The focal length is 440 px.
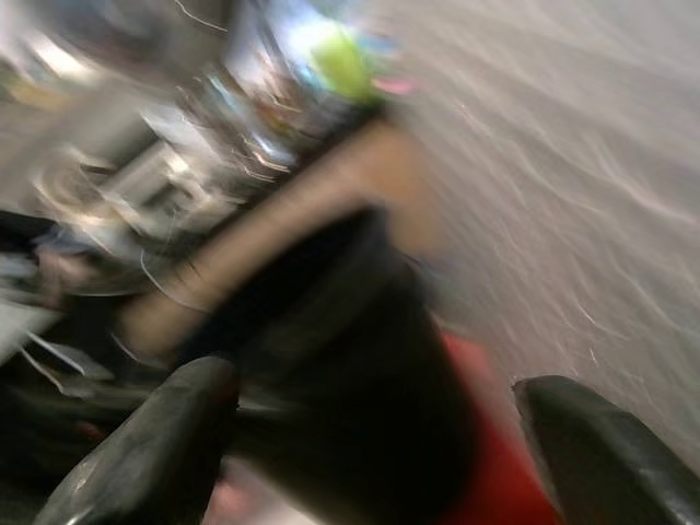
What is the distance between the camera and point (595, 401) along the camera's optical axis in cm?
8.0

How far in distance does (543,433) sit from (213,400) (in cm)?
6.5

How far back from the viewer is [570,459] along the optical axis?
0.265 ft

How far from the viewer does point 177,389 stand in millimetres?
78

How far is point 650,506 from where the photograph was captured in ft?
0.209

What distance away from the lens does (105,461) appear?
0.064 meters

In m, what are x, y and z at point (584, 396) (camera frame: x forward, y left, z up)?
(0.083, -0.045, -0.025)

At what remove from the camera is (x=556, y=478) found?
8.7cm

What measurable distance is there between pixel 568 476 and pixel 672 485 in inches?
0.86

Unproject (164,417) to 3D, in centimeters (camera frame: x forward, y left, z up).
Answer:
(7.0, 2.9, -2.4)

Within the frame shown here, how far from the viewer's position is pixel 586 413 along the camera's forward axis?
3.05 inches

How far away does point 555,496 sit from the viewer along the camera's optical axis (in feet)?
0.310

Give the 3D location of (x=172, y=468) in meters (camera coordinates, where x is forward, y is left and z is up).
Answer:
(0.065, 0.026, -0.030)

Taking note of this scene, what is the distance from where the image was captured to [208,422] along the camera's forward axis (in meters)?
0.078

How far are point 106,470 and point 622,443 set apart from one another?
3.07 inches
